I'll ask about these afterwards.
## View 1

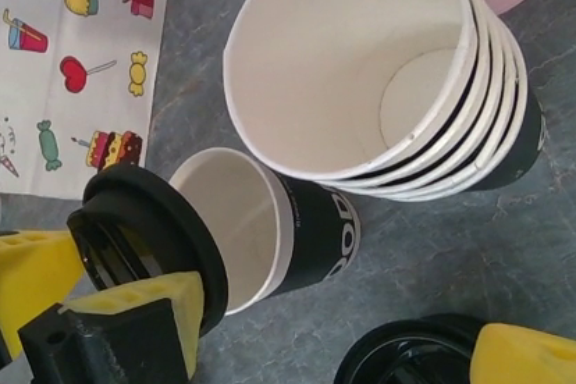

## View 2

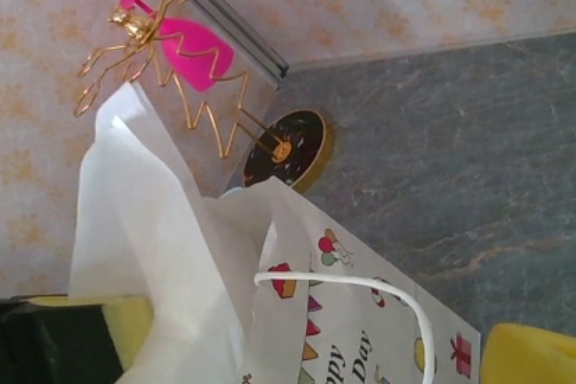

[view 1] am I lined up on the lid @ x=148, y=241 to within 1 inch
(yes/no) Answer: no
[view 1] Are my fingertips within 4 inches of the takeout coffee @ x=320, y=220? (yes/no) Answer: no
